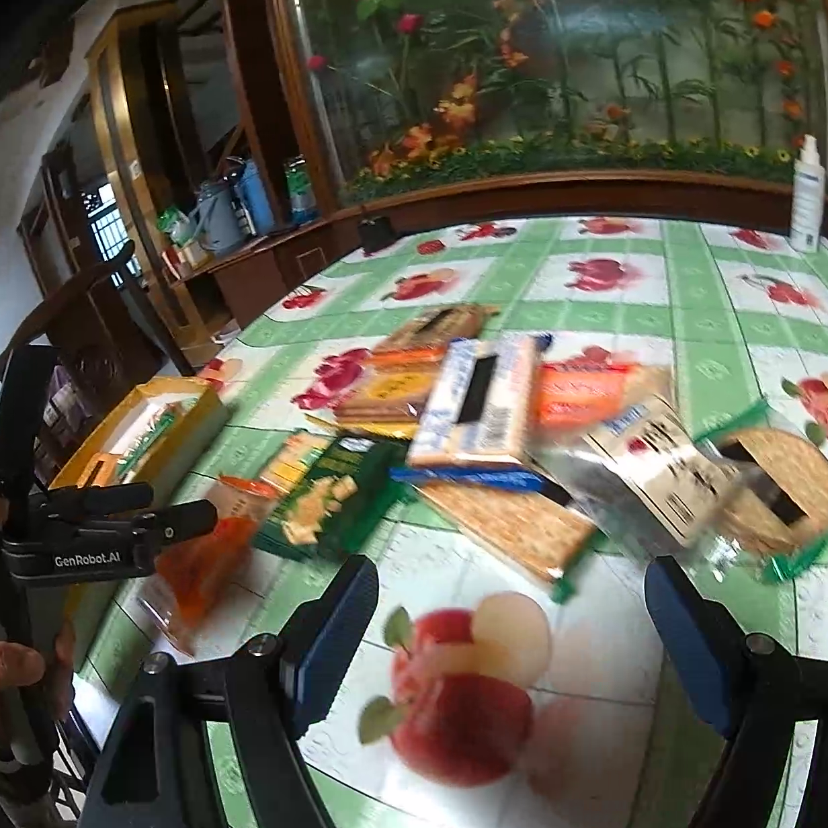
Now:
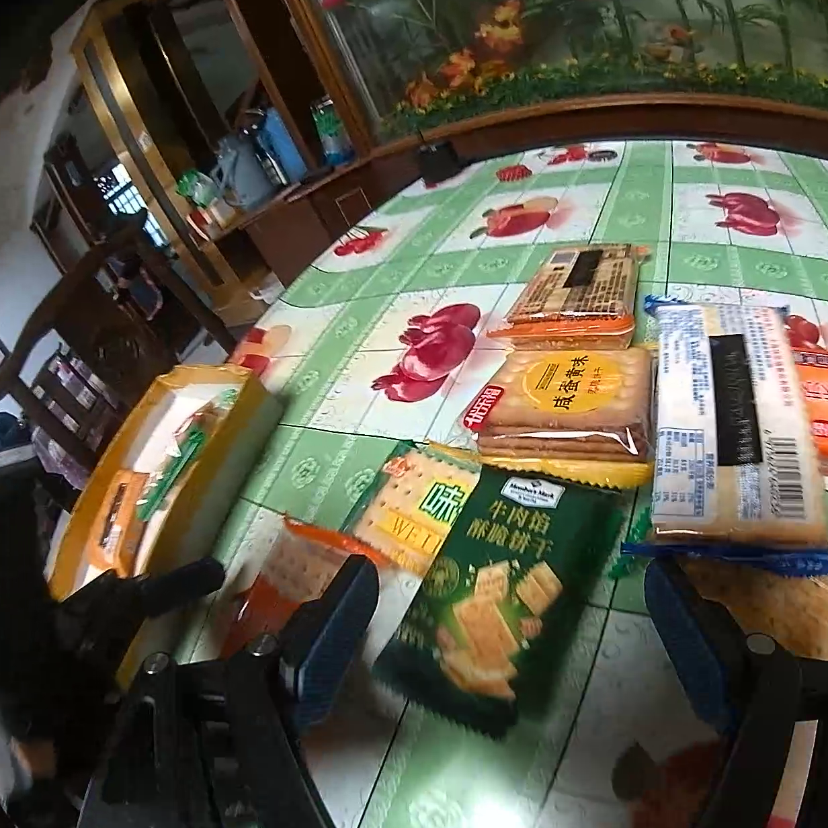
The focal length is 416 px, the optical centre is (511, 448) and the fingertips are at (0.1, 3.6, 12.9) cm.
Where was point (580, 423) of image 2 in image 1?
[391, 405]
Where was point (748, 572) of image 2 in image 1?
[475, 489]
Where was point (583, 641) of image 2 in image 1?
[378, 539]
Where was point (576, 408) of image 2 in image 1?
[390, 398]
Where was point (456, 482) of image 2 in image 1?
[321, 446]
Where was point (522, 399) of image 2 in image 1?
[363, 394]
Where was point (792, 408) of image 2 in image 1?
[516, 392]
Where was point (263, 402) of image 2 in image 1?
[217, 408]
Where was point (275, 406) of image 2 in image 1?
[225, 414]
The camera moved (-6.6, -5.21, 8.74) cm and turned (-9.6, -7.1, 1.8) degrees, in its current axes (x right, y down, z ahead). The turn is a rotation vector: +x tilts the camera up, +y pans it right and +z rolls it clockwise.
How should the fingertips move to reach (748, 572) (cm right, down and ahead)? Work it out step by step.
Match in image 1: (475, 489)
Lens distortion: too large to triangulate
Depth ≈ 10.9 cm
Right of the camera ≈ 7.3 cm
Down from the camera ≈ 3.8 cm
Offset = (right, down, depth) − fingertips = (7.3, 3.8, 10.9) − (0.1, 3.6, 12.9) = (7.2, 0.2, -2.0) cm
Would closing now pinch that exact spot? no
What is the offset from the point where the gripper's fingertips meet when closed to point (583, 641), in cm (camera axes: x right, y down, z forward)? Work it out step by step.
Match in image 1: (378, 539)
Lens distortion: large, but it has little effect on this depth
Corrected for the turn = (378, 539) rotated by (9.6, 7.1, -1.8) degrees = (437, 469)
Shift in y = 469 − 641 = -172 px
Pixels from centre = 469 − 448 = 21 px
Depth = (focal length × move down − pixels from centre × move ahead) / shift = (416 × (-5.21) − 21 × 8.74) / (-172) = (-2167.36 − 183.54) / (-172) = -2350.9 / (-172) = 13.7 cm
Right of the camera ≈ 2.6 cm
Down from the camera ≈ 7.0 cm
Offset = (right, down, depth) − fingertips = (2.6, 7.0, 13.7) − (0.1, 3.6, 12.9) = (2.5, 3.4, 0.8) cm
Would closing now pinch that exact spot? no
